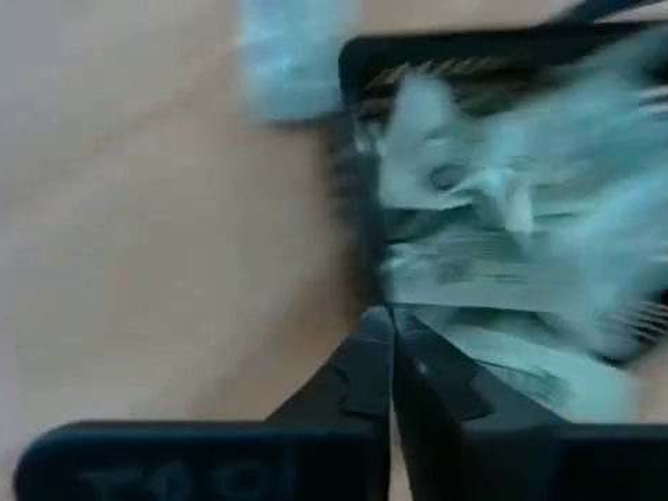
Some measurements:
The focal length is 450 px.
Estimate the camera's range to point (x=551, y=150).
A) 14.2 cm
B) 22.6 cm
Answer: A)
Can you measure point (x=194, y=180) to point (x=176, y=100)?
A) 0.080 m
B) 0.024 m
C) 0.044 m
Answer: B)
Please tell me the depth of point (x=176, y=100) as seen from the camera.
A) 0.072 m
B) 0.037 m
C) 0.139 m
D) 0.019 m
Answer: C)
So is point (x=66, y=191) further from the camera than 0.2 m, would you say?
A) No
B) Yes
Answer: A)
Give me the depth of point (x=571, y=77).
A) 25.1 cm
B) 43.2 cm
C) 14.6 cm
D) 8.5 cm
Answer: C)
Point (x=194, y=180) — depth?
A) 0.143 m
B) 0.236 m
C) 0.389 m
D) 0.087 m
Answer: A)
